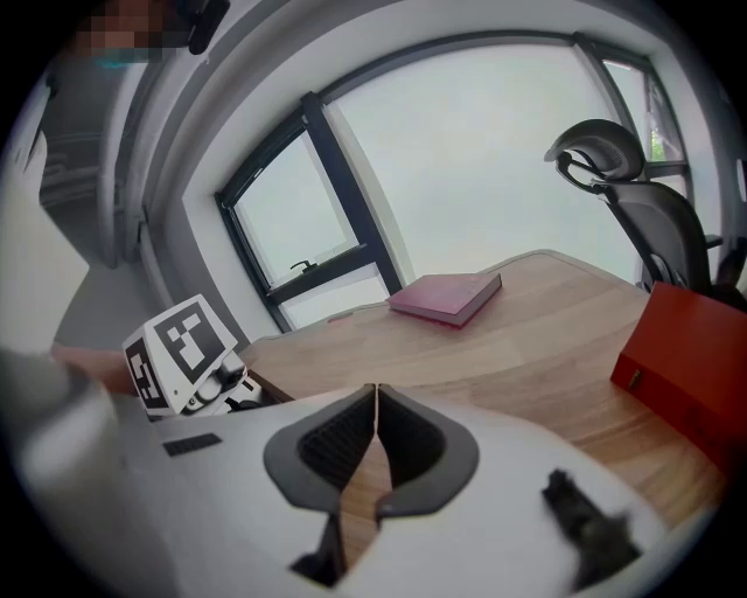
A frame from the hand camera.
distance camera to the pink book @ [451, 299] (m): 0.319
